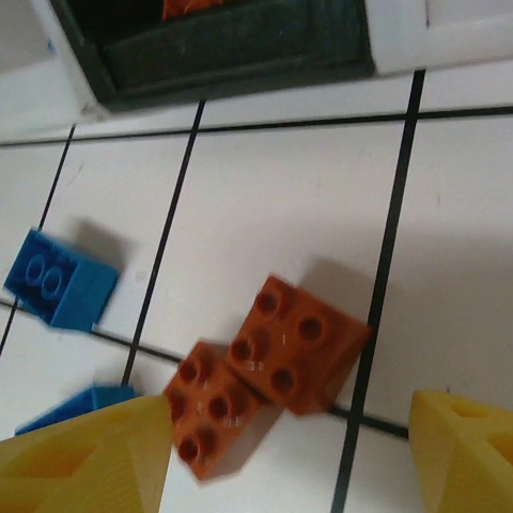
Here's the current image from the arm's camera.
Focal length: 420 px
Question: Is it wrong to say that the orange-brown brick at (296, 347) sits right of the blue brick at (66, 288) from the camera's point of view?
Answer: no

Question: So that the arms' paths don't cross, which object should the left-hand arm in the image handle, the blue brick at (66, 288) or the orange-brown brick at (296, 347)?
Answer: the blue brick

